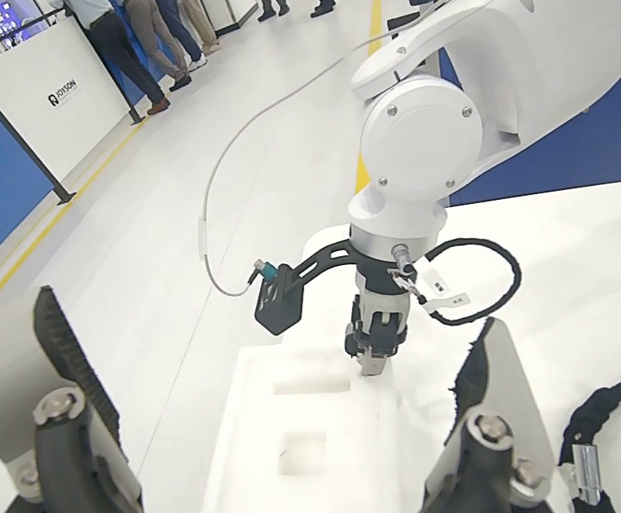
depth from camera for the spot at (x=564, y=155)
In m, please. Close to 1.151 m.
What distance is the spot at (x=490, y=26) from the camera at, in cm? The camera is 22.9 cm from the spot at (x=490, y=26).
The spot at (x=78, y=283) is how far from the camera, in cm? Roughly 211.0 cm.
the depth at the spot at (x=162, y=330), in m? Estimated at 1.593 m.
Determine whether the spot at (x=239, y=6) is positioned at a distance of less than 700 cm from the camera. Yes
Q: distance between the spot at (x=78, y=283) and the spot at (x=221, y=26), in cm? Roughly 452.2 cm in a straight line.
